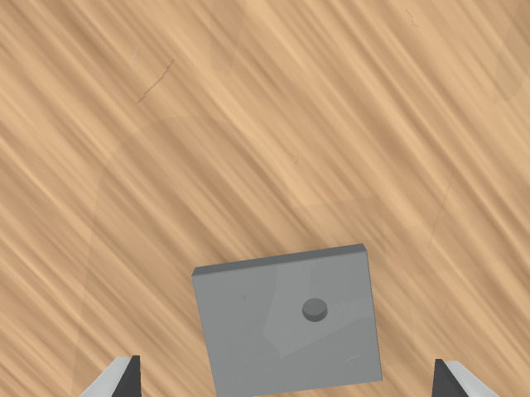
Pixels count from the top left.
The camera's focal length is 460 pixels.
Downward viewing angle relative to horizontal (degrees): 77
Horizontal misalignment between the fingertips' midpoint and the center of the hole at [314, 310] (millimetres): 14
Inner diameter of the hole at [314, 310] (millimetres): 11
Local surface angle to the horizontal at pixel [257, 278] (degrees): 0
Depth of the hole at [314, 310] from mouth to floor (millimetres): 6
